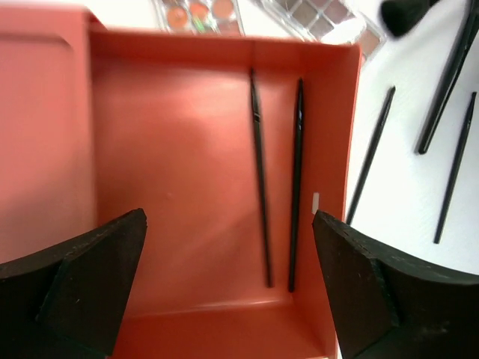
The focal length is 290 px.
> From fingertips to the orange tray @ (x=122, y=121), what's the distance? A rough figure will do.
0.10 meters
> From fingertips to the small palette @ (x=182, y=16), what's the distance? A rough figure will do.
0.20 meters
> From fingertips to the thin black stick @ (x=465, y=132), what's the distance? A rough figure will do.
0.29 meters
